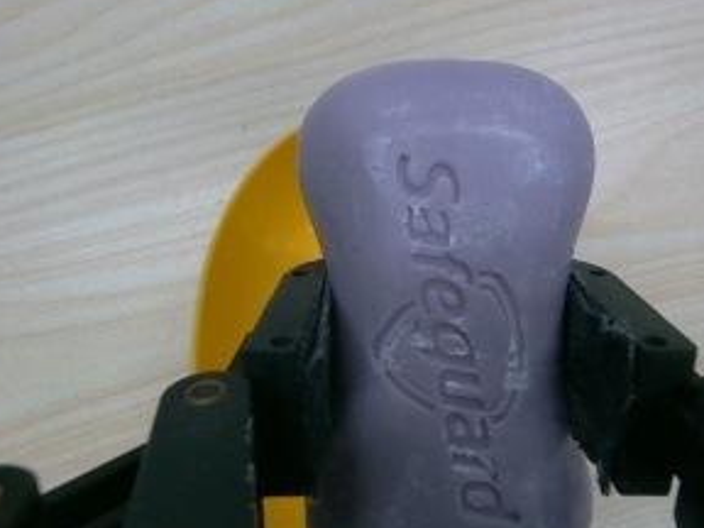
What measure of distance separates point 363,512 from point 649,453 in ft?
0.142

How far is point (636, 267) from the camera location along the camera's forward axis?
6.99 inches

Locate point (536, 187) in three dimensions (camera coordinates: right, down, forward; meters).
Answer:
(0.027, -0.011, 0.076)

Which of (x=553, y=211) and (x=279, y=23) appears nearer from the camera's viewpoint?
(x=553, y=211)

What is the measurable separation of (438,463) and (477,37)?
0.531 feet

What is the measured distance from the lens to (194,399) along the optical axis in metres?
0.068

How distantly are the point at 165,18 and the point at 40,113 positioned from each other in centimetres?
5.4

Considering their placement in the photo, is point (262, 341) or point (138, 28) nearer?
point (262, 341)

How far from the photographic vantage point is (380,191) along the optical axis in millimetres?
79

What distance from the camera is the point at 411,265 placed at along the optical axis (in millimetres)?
80

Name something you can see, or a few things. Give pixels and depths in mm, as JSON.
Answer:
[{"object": "yellow dish", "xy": [238, 272], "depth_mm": 143}]

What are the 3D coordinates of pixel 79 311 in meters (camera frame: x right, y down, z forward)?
(-0.089, 0.016, 0.182)

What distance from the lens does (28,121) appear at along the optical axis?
191mm

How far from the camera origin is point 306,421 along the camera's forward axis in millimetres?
73

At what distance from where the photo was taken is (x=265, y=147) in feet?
0.615

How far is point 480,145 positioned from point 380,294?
27 millimetres

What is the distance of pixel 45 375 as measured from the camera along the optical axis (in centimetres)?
18.0
